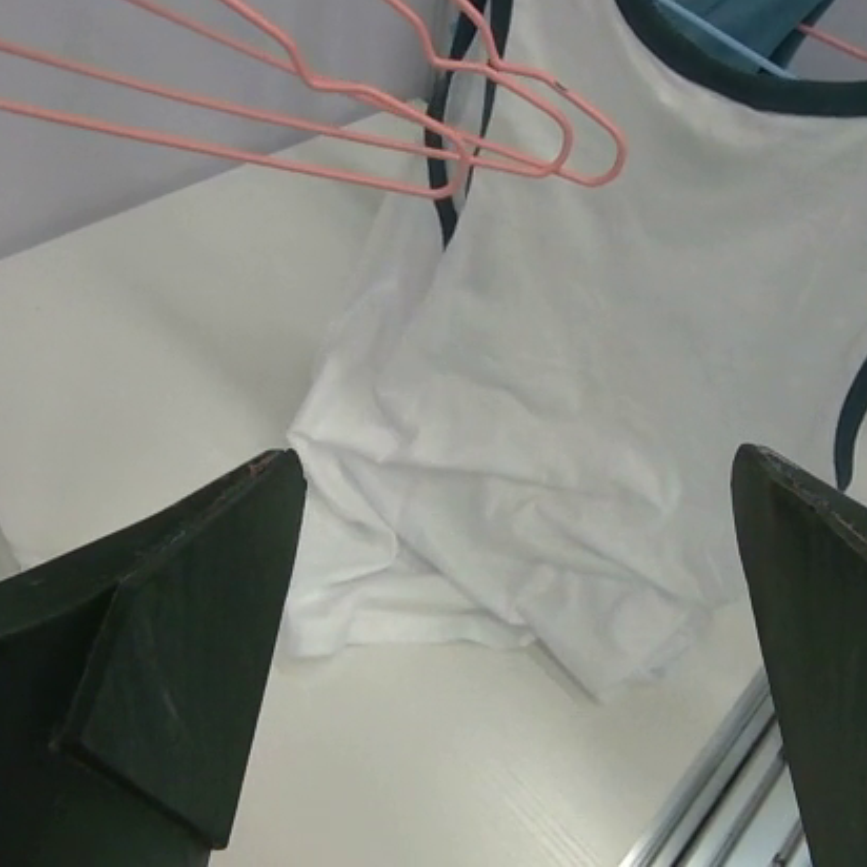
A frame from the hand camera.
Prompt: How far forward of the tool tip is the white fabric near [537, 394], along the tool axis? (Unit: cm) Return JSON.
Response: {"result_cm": 26}

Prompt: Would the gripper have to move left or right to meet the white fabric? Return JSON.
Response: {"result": "right"}

